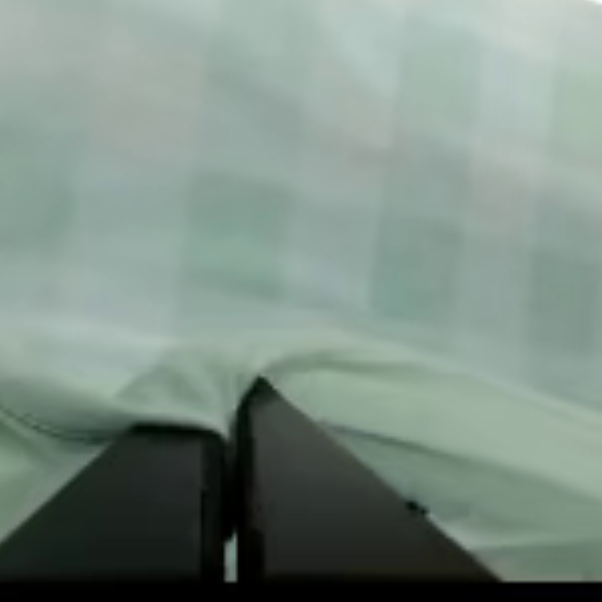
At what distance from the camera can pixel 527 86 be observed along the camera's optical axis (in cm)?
39.0

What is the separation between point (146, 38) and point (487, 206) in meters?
0.151

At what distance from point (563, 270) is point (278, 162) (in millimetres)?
139

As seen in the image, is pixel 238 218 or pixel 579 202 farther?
pixel 579 202

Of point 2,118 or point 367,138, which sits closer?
point 2,118

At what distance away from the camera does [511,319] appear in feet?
1.265

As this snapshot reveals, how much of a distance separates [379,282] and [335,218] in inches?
1.17

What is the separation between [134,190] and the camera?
0.304 metres

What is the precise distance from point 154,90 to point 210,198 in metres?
0.040

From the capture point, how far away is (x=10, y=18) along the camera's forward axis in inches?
11.09

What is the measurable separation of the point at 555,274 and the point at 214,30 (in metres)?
0.174

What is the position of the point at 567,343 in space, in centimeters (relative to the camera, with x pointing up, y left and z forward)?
(-1.7, -10.9, 40.1)

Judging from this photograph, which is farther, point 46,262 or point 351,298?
point 351,298

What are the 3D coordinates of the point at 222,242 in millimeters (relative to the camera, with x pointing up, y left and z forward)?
(19, 26, 320)

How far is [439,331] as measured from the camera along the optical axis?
0.367m

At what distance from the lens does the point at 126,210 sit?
0.303 meters

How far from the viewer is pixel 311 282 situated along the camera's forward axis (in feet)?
1.110

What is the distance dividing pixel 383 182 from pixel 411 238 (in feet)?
0.078

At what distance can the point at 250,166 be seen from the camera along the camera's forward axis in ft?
1.066

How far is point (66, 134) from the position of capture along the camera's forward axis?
292 millimetres

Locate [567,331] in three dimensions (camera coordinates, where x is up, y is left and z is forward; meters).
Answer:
(-0.012, -0.109, 0.401)
